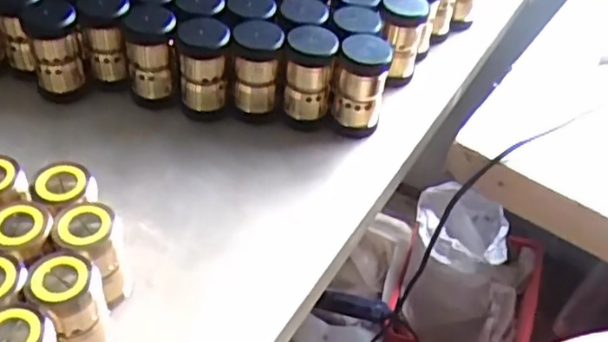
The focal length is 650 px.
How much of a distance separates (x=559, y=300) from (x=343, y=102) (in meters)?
0.704

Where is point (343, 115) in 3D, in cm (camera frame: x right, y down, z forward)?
(3.5, -4.9, 57.2)

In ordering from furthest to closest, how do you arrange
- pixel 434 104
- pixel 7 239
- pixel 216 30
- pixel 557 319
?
pixel 557 319
pixel 434 104
pixel 216 30
pixel 7 239

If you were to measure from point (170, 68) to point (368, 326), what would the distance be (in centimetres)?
67.8

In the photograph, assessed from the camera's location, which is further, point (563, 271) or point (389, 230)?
point (389, 230)

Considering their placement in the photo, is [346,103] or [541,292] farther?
[541,292]

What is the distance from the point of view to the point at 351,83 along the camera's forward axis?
1.765 ft

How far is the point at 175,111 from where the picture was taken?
1.917ft

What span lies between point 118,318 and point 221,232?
107mm

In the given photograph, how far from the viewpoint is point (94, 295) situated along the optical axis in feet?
1.325

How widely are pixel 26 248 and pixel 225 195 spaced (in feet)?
0.541

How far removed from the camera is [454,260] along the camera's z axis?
1058 mm

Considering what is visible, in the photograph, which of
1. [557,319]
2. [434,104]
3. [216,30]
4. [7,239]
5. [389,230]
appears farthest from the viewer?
[389,230]

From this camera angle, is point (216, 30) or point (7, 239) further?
point (216, 30)

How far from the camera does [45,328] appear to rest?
1.221 feet

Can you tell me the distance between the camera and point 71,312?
0.385 meters

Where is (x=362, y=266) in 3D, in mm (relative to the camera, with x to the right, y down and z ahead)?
(114, 188, 1275)

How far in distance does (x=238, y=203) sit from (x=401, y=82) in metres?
0.212

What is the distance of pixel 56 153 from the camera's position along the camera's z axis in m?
0.552

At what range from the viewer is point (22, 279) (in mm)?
388

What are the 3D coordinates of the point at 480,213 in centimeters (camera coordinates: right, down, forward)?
(30.3, 7.2, 111.5)

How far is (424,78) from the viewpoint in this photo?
0.664m

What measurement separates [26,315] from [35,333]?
0.040 ft
